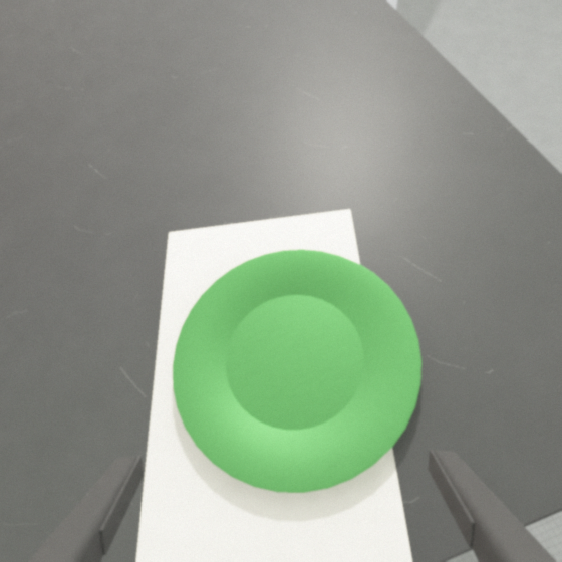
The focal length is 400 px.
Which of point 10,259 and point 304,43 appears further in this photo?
point 304,43

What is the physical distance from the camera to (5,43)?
0.771 meters

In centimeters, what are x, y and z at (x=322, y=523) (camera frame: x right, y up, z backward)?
(3.4, -19.6, -32.7)

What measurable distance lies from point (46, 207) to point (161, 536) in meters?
0.431

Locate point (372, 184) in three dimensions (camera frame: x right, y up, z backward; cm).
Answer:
(11.1, 11.7, -48.8)

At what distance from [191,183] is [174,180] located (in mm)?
26

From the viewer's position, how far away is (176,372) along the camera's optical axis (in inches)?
15.32

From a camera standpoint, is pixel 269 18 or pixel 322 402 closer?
pixel 322 402

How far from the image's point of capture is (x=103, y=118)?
61.9 centimetres

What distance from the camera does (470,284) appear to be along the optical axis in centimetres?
40.9

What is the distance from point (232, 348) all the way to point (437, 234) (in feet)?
0.827

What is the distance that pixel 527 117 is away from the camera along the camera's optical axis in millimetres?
1680

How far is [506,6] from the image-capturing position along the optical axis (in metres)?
2.057

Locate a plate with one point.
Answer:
[296,370]

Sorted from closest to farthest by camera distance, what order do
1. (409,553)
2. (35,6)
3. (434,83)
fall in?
(409,553) → (434,83) → (35,6)

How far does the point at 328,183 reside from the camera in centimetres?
49.8

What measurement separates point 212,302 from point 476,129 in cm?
39.0

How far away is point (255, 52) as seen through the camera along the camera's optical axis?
649 mm
